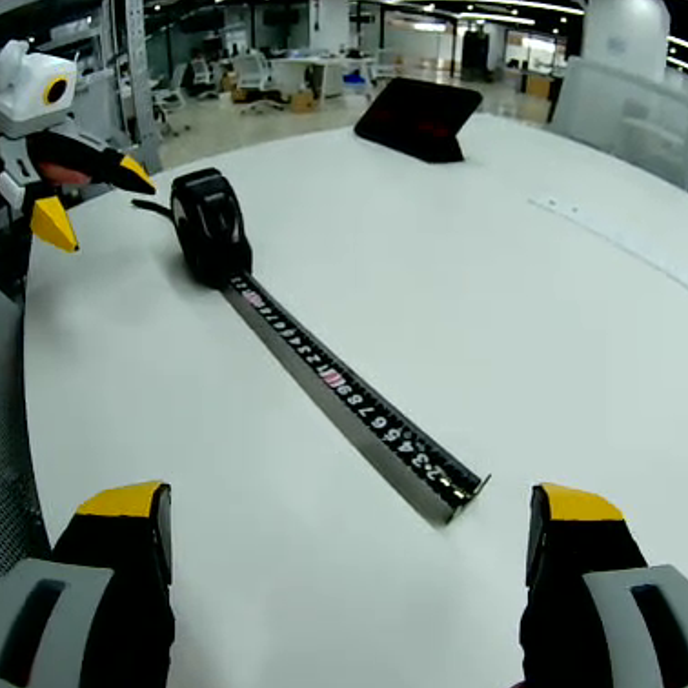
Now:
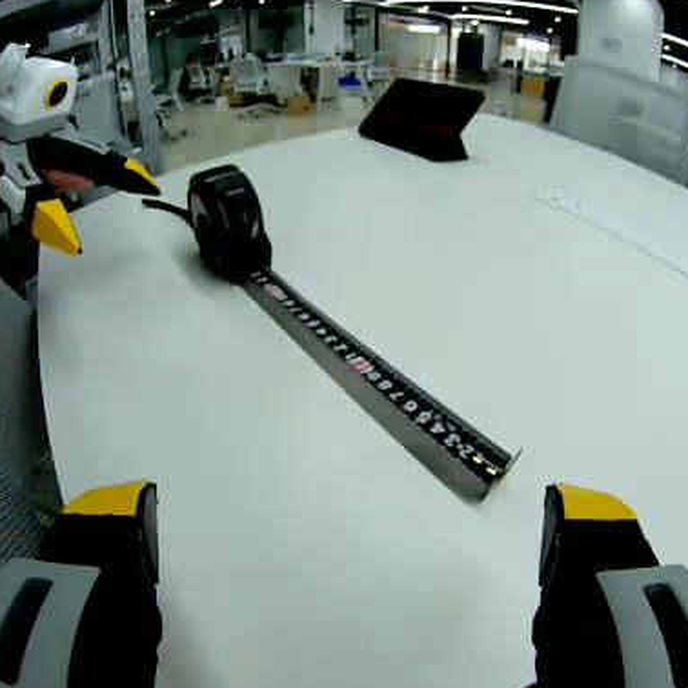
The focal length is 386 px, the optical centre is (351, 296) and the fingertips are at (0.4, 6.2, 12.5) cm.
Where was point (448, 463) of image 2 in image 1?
[415, 484]
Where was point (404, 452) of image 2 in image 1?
[373, 471]
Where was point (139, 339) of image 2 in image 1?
[121, 342]
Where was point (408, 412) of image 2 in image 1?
[376, 429]
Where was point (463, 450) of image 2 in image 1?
[431, 471]
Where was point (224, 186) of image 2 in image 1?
[204, 191]
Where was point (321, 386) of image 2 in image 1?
[294, 398]
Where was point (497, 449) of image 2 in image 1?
[467, 471]
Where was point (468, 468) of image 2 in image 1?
[434, 491]
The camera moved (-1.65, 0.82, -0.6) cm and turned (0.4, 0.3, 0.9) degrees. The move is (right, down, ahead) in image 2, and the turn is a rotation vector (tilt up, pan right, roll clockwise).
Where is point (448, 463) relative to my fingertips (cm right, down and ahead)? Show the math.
Same point in image 1: (415, 484)
Lens distortion: too large to triangulate
Depth by eye ≈ 17.1 cm
Right of the camera ≈ 4.7 cm
Down from the camera ≈ 8.1 cm
From the fingertips = (right, down, depth) - fingertips = (4.7, 8.1, 17.1) - (0.4, 6.2, 12.5) = (4.3, 1.9, 4.6) cm
Is that point where the fingertips would close? no
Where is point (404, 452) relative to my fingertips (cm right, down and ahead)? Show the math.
Same point in image 1: (373, 471)
Lens distortion: too large to triangulate
Depth by eye ≈ 18.5 cm
Right of the camera ≈ 2.7 cm
Down from the camera ≈ 8.0 cm
From the fingertips = (right, down, depth) - fingertips = (2.7, 8.0, 18.5) - (0.4, 6.2, 12.5) = (2.3, 1.8, 6.0) cm
Is that point where the fingertips would close? no
